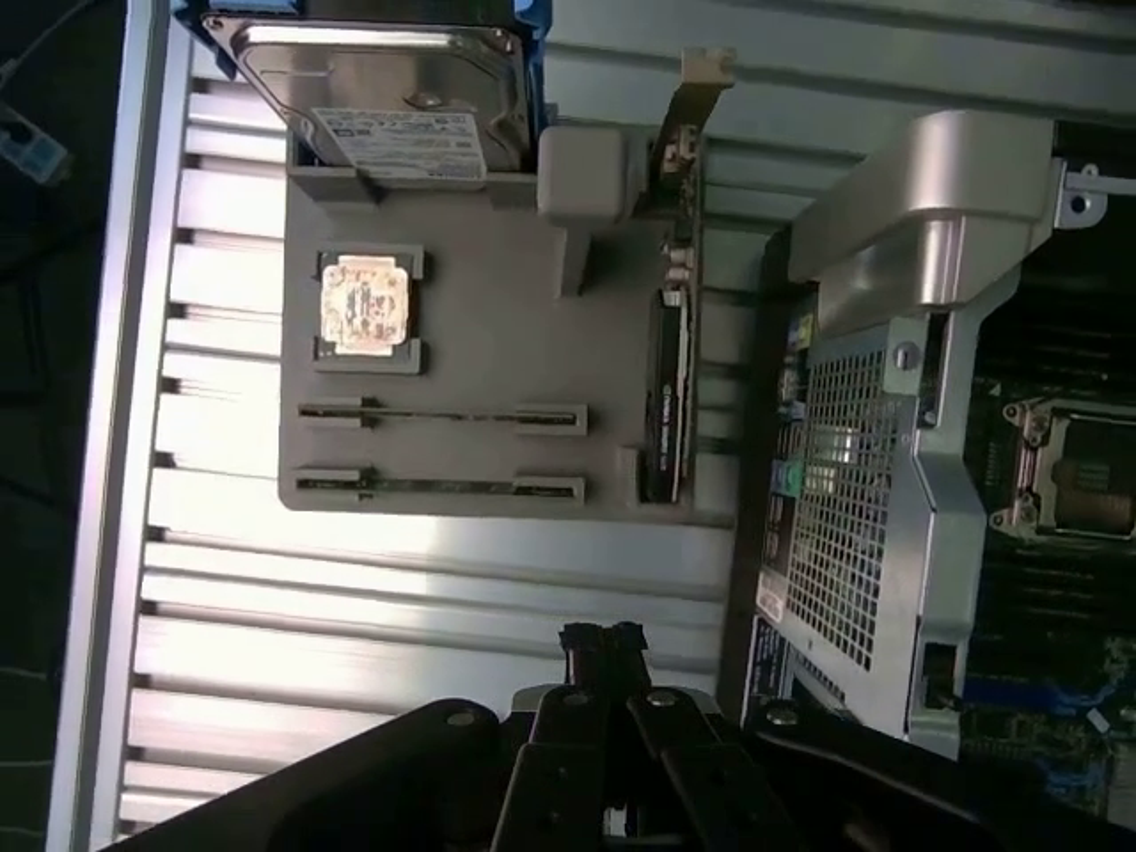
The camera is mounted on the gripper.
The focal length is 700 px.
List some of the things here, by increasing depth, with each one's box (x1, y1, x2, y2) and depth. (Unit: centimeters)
1. silver hard drive: [204, 16, 532, 183]; 25.8 cm
2. cpu processor: [320, 256, 410, 357]; 34.7 cm
3. gray plastic tray: [279, 167, 722, 524]; 36.1 cm

